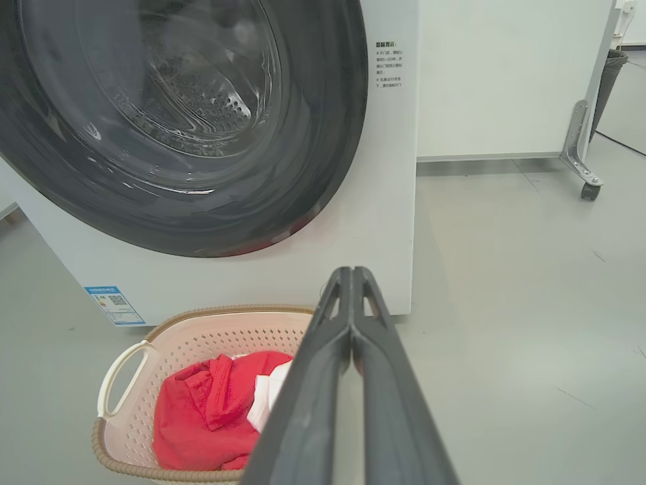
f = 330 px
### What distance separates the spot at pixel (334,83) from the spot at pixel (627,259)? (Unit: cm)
~76.0 cm

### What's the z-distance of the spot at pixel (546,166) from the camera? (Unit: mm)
~1073 mm

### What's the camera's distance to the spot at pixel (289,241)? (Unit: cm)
~52.7 cm

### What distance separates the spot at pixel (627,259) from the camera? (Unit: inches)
~26.2 in

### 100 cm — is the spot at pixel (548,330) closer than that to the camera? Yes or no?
Yes

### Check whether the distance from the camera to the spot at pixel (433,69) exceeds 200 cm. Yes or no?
No

